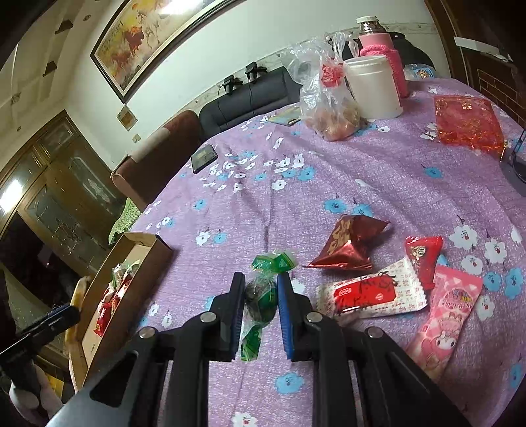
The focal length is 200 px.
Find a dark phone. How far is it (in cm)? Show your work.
Location: (203, 158)
Edge pixels: (191, 166), (214, 149)
Apparent size = √((214 − 191)² + (166 − 149)²) = 29 px
Real size ≈ 8.0 cm
Distance = focal length × real size ÷ apparent size = 200 × 8.0 ÷ 29 = 55.2 cm
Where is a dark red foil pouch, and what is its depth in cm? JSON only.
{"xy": [350, 243], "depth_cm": 13.0}
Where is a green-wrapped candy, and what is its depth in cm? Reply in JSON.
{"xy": [263, 295], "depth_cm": 11.0}
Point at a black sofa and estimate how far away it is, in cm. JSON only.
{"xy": [250, 95], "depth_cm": 122.2}
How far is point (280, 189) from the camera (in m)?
0.254
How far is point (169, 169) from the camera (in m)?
1.436
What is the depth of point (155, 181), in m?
1.337
